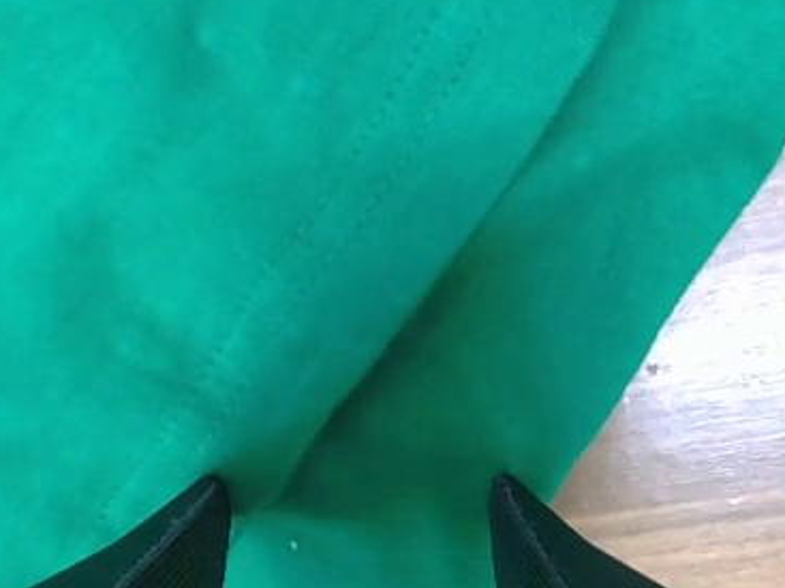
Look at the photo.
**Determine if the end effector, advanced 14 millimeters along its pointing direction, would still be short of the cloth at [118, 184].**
Yes.

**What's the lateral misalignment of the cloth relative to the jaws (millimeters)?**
Left 38 millimeters.

